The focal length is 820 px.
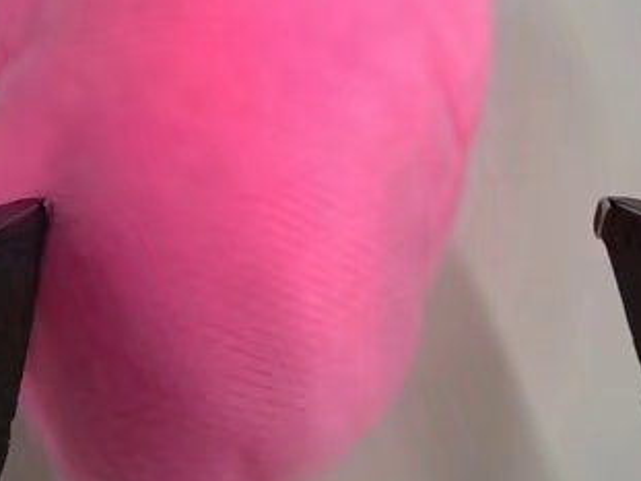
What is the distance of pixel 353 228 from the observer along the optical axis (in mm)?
95

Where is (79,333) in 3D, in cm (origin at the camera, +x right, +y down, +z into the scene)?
(-2.7, 1.1, 9.2)

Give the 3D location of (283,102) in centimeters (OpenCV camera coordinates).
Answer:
(-0.4, -1.6, 9.5)

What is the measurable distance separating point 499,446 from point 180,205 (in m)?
0.08

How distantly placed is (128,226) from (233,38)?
2.7cm

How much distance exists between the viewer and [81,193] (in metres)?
0.09

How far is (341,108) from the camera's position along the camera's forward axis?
9.8 centimetres

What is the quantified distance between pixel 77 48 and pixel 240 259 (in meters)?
0.04

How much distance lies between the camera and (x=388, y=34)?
0.361 ft

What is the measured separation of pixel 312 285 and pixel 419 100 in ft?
0.12

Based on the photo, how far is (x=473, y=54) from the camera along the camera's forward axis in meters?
0.14

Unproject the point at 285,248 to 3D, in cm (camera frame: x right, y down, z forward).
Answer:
(-0.4, 0.1, 8.8)

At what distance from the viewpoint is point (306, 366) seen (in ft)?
0.30

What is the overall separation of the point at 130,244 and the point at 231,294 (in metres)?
0.01

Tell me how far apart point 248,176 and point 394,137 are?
0.94 inches

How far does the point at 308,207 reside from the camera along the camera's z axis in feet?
0.30

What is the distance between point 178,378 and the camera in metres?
0.09

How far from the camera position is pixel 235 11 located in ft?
0.33
